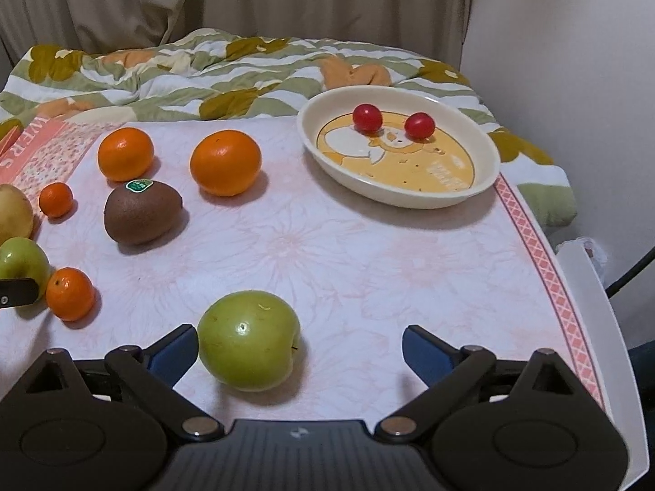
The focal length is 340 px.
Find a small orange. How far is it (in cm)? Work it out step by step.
Location: (226, 161)
Edges: (201, 187), (251, 138)
Span in pixels = √((251 - 201)² + (187 - 138)²) = 70 px
Real span ≈ 5.7 cm
Depth = focal length × real span / span in pixels = 340 × 5.7 / 70 = 27.7 cm
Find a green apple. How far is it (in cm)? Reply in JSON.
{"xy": [249, 332], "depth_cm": 15.4}
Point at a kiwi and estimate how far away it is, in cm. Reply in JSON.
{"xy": [141, 210], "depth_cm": 22.6}
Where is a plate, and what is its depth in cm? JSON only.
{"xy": [440, 171], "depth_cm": 30.2}
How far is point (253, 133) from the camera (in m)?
0.346
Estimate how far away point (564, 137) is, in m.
0.643
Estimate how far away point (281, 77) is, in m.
0.836
